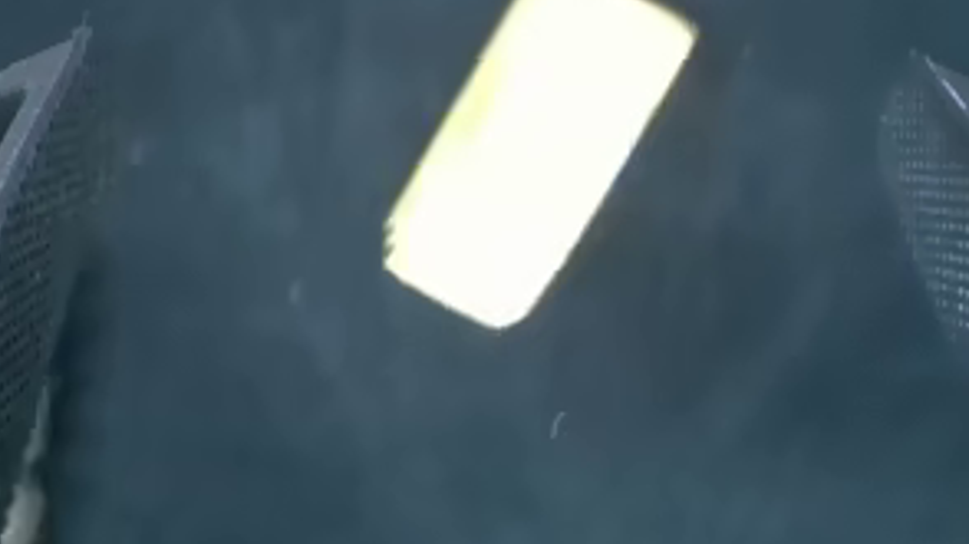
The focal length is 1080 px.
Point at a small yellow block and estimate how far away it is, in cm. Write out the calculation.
Position in the image: (571, 77)
Opposite edges: (458, 99), (605, 186)
Apparent size = √((605 − 458)² + (186 − 99)²) = 171 px
Actual size ≈ 3.1 cm
Depth = focal length × actual size / apparent size = 1080 × 3.1 / 171 = 19.6 cm
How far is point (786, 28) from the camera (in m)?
0.22
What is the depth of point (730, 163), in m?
0.22
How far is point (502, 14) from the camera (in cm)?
21.6
